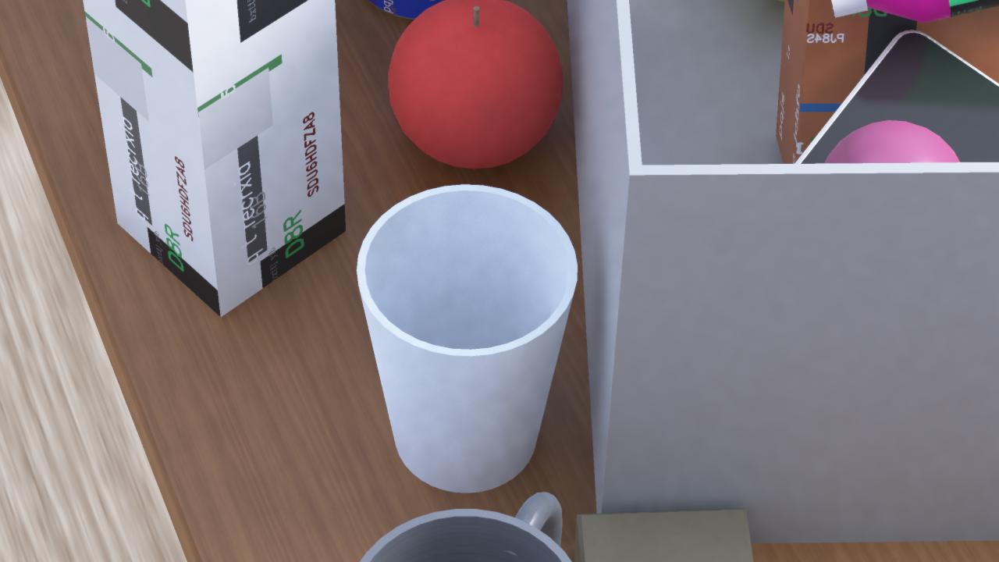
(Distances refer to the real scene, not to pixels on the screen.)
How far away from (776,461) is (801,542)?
0.188ft

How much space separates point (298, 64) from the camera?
100.5 cm

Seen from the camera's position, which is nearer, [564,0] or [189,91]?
[189,91]

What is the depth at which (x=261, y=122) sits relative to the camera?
1011mm

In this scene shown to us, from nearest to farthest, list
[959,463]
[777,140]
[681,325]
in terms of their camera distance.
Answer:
[681,325] < [959,463] < [777,140]

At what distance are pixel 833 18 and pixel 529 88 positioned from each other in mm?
132

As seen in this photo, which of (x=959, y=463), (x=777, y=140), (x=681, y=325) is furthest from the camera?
(x=777, y=140)

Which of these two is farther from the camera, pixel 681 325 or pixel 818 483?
pixel 818 483

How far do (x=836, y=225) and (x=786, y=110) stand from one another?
25.2 centimetres

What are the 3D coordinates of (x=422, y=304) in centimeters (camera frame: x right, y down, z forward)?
(-3.0, 0.9, 101.7)

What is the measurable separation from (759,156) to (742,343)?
0.239m

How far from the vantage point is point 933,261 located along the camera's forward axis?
2.873 feet

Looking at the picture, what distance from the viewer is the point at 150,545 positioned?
6.647ft

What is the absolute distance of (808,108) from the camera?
3.496ft

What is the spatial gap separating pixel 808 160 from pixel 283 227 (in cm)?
21.9

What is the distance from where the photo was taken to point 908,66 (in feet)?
3.403

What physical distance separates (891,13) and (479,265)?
0.191 metres

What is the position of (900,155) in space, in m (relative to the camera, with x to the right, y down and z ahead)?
(0.149, -0.047, 0.959)

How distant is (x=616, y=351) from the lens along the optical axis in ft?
2.988

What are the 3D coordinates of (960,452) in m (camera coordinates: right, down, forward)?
(0.172, 0.064, 0.965)

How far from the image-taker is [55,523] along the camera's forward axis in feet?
6.684

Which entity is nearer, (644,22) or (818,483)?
(818,483)

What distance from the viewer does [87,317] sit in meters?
2.167
